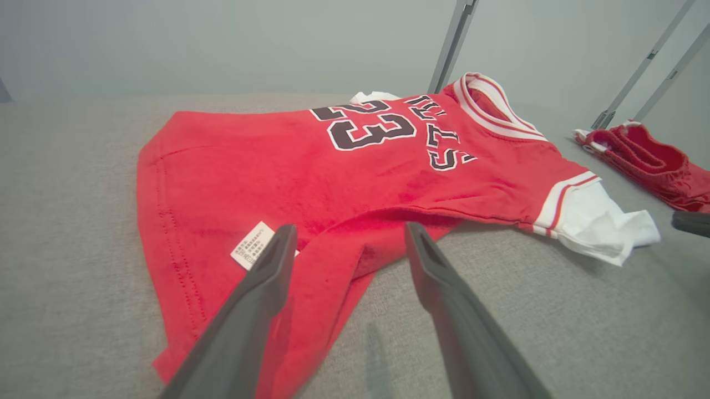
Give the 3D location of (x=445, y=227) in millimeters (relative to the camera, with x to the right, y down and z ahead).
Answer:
(66, 25, 198)

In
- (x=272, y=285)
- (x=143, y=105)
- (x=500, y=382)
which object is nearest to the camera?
(x=500, y=382)

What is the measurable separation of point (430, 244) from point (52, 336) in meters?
0.171

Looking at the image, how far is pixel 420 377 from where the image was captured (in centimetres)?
13.7

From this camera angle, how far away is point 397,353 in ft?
0.464

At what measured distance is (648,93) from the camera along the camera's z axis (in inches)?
39.94

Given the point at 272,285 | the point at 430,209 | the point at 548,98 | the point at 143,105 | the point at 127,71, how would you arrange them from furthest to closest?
1. the point at 548,98
2. the point at 127,71
3. the point at 143,105
4. the point at 430,209
5. the point at 272,285

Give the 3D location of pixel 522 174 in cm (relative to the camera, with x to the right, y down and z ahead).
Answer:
(17.1, -1.9, 27.7)

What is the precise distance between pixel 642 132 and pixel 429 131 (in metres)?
0.309

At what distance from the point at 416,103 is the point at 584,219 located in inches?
7.58

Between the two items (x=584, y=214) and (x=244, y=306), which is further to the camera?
(x=584, y=214)

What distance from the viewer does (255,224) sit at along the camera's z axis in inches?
6.49

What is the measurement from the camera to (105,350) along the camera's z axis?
118mm

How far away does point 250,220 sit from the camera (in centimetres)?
16.6

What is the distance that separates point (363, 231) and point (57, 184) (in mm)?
212

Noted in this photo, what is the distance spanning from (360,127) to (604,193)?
0.265 metres

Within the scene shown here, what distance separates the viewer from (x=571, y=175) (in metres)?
0.291

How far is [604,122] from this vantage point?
120.3 cm

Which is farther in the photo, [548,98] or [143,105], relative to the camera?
[548,98]

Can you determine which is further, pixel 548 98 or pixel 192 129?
pixel 548 98

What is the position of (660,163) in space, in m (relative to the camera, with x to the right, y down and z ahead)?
(0.378, -0.037, 0.318)

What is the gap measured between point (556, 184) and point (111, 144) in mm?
403

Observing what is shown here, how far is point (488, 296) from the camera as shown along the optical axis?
17.5 cm
